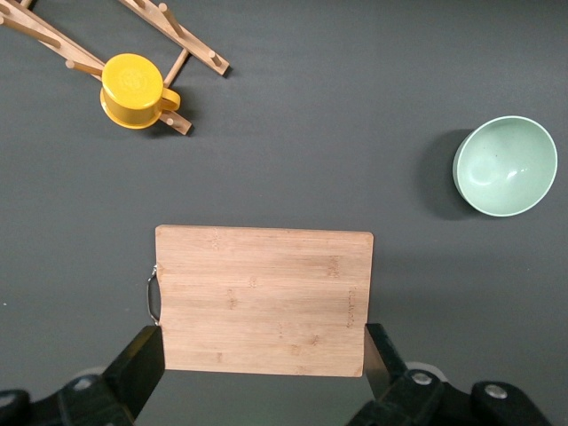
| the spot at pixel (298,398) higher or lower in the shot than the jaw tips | lower |
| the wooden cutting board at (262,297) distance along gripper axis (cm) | 36.4 |
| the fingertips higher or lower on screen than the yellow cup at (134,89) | lower |
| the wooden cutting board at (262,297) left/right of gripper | left |
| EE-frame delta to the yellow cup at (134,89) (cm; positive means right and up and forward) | (-16.8, 19.0, 25.1) |
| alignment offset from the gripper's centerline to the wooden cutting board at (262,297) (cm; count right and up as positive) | (-2.8, -9.6) |
